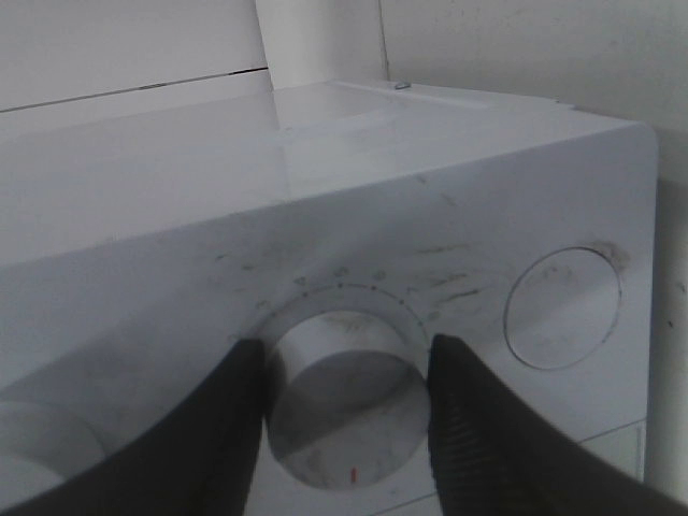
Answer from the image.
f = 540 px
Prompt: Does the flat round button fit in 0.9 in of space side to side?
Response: no

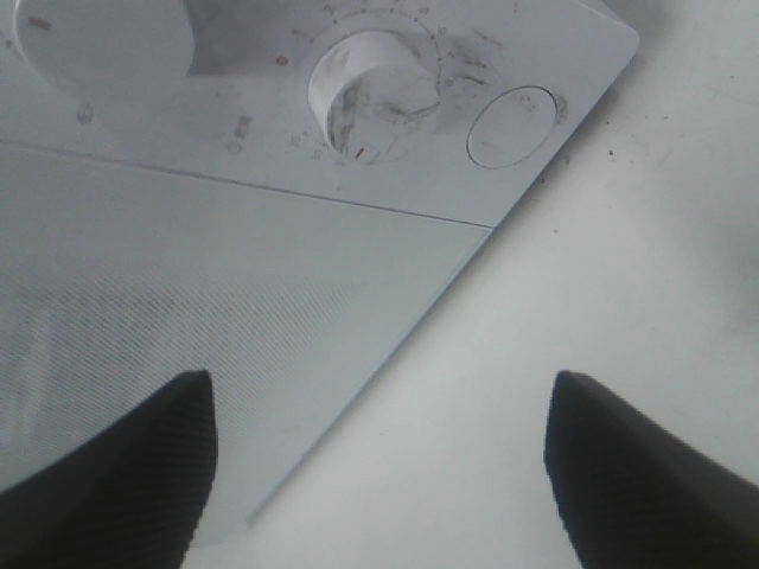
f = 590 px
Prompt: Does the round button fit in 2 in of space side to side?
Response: yes

